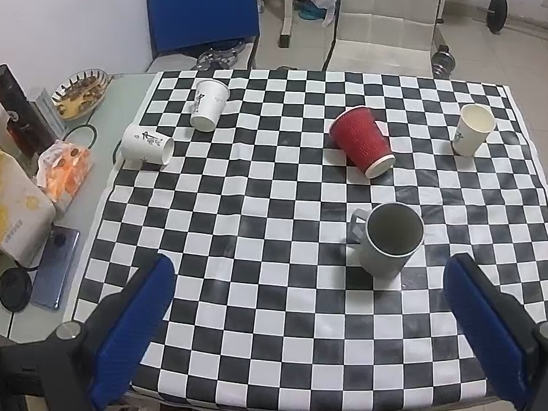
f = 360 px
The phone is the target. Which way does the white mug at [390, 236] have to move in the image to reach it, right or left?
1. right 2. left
2. left
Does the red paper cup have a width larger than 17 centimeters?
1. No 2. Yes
1. No
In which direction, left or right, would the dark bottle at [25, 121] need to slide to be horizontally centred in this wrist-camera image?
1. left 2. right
2. right
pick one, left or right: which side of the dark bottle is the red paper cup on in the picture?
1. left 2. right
2. right
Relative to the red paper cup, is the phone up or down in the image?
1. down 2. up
1. down
